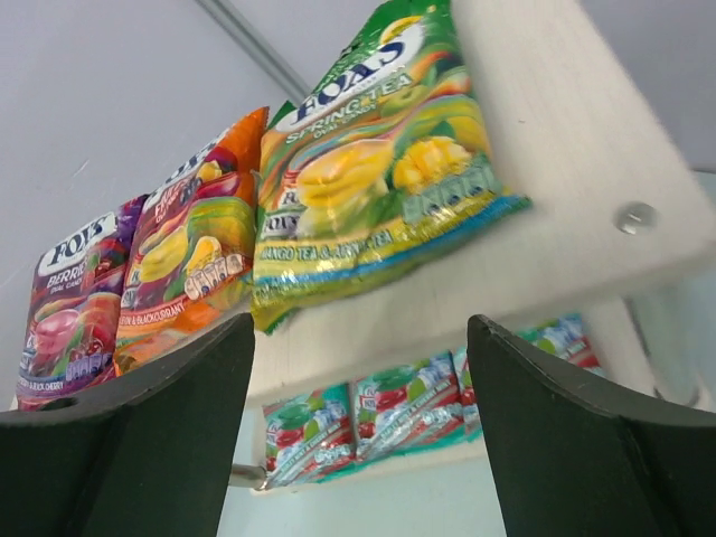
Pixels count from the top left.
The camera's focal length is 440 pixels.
What is the true 3D distance from the spot at pixel (554, 223) to the spot at pixel (521, 463)?

approx. 0.094 m

So how far away from us is the spot at pixel (554, 223) in this picture?

approx. 0.160 m

What is the depth value of the spot at pixel (694, 292)?

approx. 0.419 m

Less than 0.1 m from the camera: is that where the spot at pixel (515, 63) is?

nope

Estimate how far from the lens the spot at pixel (368, 369) is.

approx. 0.192 m

What's the depth to the spot at pixel (521, 463)?

approx. 0.097 m

What's the range from the camera to the spot at pixel (461, 97)?

approx. 0.183 m

